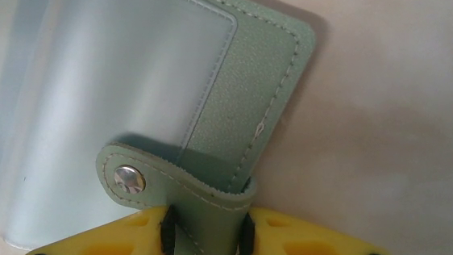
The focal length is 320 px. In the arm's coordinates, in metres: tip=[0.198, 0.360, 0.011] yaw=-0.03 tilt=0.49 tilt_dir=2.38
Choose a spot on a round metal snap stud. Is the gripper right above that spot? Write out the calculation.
Round metal snap stud: at (130, 180)
Going straight down, the gripper lands at: (208, 221)
Offset right in the picture ≈ -0.020 m
Offset up in the picture ≈ 0.013 m
Picture right, in the arm's axes = (cos(yaw), sin(yaw)) = (cos(-0.03), sin(-0.03)) = (1.000, -0.030)
Picture up, in the arm's axes = (-sin(yaw), cos(yaw)) = (0.030, 1.000)
Move = offset right × picture right + offset up × picture up = -0.020 × (1.000, -0.030) + 0.013 × (0.030, 1.000) = (-0.020, 0.014) m
Goal = tip + move = (0.198, 0.360) + (-0.020, 0.014) = (0.178, 0.374) m
Length of the move = √((-0.020)² + 0.014²) = 0.024 m
Lined up (within 0.02 m)? 0.024 ≥ 0.02, so no
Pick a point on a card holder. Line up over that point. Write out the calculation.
Card holder: at (271, 65)
Going straight down, the gripper lands at: (208, 221)
Offset right in the picture ≈ 0.017 m
Offset up in the picture ≈ 0.046 m
Picture right, in the arm's axes = (cos(yaw), sin(yaw)) = (cos(-0.03), sin(-0.03)) = (1.000, -0.030)
Picture up, in the arm's axes = (-sin(yaw), cos(yaw)) = (0.030, 1.000)
Move = offset right × picture right + offset up × picture up = 0.017 × (1.000, -0.030) + 0.046 × (0.030, 1.000) = (0.018, 0.045) m
Goal = tip + move = (0.198, 0.360) + (0.018, 0.045) = (0.216, 0.405) m
Length of the move = √(0.018² + 0.045²) = 0.048 m
Lined up already (within 0.02 m)? 0.048 ≥ 0.02, so no
